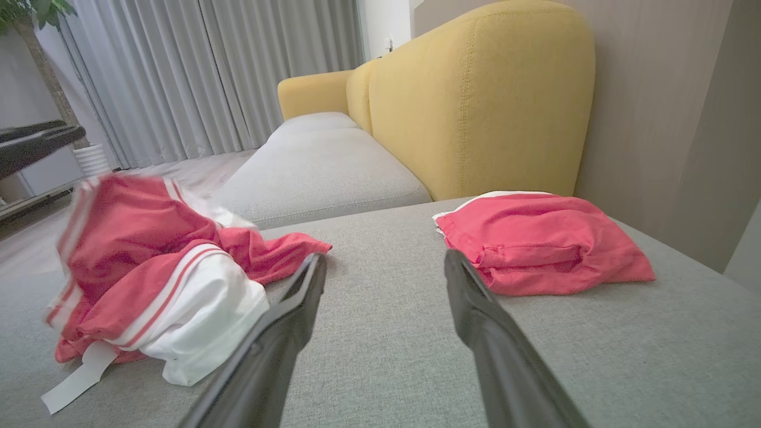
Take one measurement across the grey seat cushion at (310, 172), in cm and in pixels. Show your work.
Physical size ≈ 48.9 cm
Edge pixels: (223, 187), (395, 158)
Size in the image = √((395 − 223)² + (187 − 158)²) = 174 px
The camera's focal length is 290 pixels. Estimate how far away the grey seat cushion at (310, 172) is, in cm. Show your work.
Depth = focal length × physical size ÷ size in the image = 290 × 48.9 ÷ 174 = 81.5 cm
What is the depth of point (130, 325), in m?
0.216
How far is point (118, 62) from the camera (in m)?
2.878
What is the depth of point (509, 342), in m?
0.071
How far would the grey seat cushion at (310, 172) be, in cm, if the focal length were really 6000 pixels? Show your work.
Depth = focal length × physical size ÷ size in the image = 6000 × 48.9 ÷ 174 = 1686.2 cm
